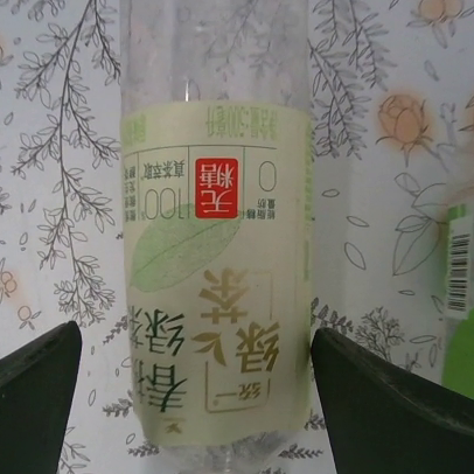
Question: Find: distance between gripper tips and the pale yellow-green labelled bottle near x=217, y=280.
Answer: roughly 29 millimetres

